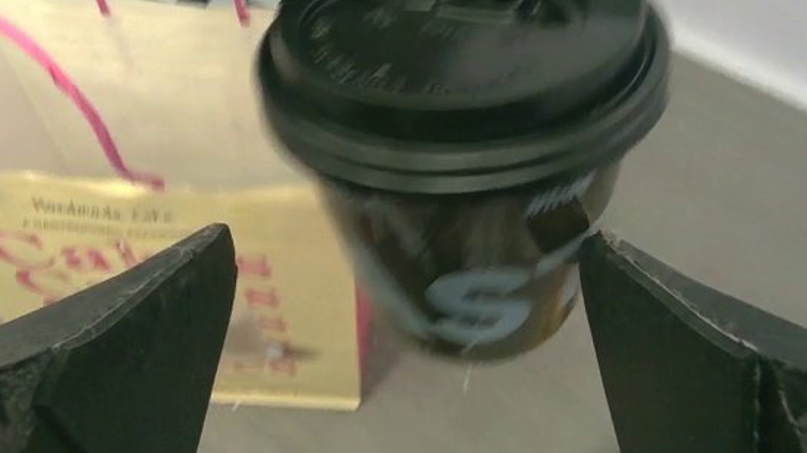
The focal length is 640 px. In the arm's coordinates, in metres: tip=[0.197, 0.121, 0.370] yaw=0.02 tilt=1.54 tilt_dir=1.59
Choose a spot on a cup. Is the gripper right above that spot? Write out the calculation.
Cup: at (464, 100)
Where the gripper would land: (406, 240)
Error right in the image ~ 0.007 m
Error up in the image ~ -0.006 m, after correcting for the viewing angle (in raw pixels, the point is above the landing spot)
Image right, in the arm's axes = (cos(yaw), sin(yaw)) = (cos(0.02), sin(0.02)) = (1.000, 0.020)
Image up, in the arm's axes = (-sin(yaw), cos(yaw)) = (-0.020, 1.000)
Move = error right * image right + error up * image up = 0.007 * (1.000, 0.020) + (-0.006) * (-0.020, 1.000) = (0.007, -0.006) m
New position = tip + move = (0.197, 0.121) + (0.007, -0.006) = (0.204, 0.115) m
Length of the move = sqrt(0.007**2 + (-0.006)**2) = 0.009 m
Lined up (within 0.02 m)? 0.009 < 0.02, so yes
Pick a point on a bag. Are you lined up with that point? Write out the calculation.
Bag: at (44, 188)
Where the gripper would land: (406, 240)
Error right in the image ~ -0.145 m
Error up in the image ~ 0.073 m
Image right, in the arm's axes = (cos(yaw), sin(yaw)) = (cos(0.02), sin(0.02)) = (1.000, 0.020)
Image up, in the arm's axes = (-sin(yaw), cos(yaw)) = (-0.020, 1.000)
Move = error right * image right + error up * image up = -0.145 * (1.000, 0.020) + 0.073 * (-0.020, 1.000) = (-0.146, 0.070) m
New position = tip + move = (0.197, 0.121) + (-0.146, 0.070) = (0.051, 0.191) m
Length of the move = sqrt((-0.146)**2 + 0.070**2) = 0.162 m
Lined up (within 0.02 m)? 0.162 >= 0.02, so no
